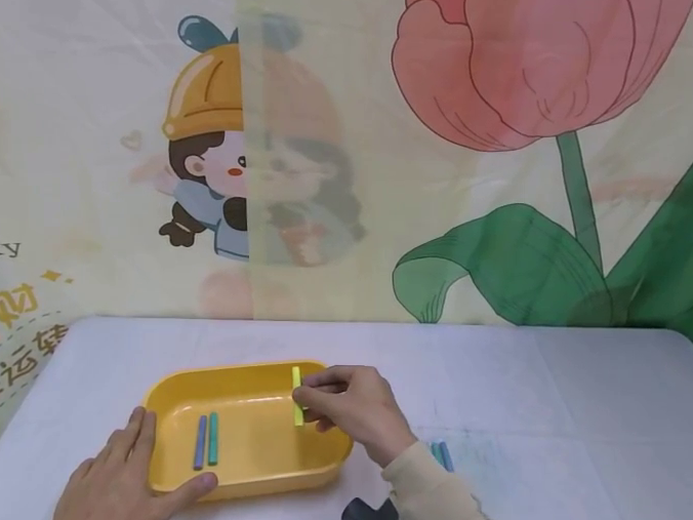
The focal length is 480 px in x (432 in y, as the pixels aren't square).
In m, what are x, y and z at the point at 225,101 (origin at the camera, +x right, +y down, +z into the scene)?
(-0.138, -0.200, 0.530)

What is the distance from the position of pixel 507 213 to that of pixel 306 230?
26.9 centimetres

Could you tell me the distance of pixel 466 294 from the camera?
2.522 ft

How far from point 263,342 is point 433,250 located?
12.42 inches

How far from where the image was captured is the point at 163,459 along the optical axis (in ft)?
1.92

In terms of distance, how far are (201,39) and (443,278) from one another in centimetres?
48.5

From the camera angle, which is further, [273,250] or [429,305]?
[429,305]

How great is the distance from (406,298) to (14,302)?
1.904 feet

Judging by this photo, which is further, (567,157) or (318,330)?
(318,330)

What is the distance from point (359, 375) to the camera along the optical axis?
1.723ft

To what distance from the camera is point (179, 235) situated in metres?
0.68

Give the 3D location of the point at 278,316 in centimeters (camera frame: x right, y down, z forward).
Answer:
(-11.0, 10.1, 78.6)

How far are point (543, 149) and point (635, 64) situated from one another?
0.13 meters

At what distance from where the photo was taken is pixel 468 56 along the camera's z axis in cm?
48.8

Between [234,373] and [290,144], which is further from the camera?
[234,373]

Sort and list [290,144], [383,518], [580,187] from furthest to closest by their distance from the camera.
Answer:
1. [580,187]
2. [290,144]
3. [383,518]

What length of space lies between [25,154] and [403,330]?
60.4 centimetres

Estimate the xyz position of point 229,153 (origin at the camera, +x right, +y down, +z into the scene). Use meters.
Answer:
(-0.143, -0.145, 0.575)

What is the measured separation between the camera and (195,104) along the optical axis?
0.54 m

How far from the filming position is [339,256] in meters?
0.69

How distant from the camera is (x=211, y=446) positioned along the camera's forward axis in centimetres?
60.5

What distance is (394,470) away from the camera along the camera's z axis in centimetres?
44.2

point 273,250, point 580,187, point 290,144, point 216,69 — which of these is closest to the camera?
point 216,69
